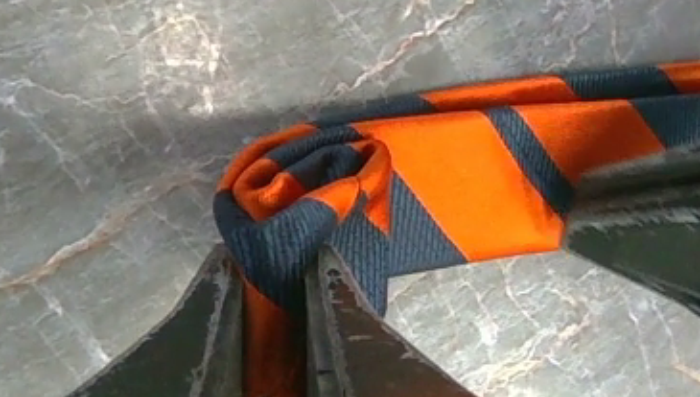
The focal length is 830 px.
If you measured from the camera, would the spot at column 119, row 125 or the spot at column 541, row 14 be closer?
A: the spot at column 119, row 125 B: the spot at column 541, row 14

A: the spot at column 119, row 125

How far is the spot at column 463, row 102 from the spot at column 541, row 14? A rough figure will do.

3 centimetres

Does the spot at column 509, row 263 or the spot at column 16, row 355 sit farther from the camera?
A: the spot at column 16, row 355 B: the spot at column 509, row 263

B: the spot at column 509, row 263

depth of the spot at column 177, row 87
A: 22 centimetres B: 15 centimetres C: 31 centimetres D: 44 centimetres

B: 15 centimetres

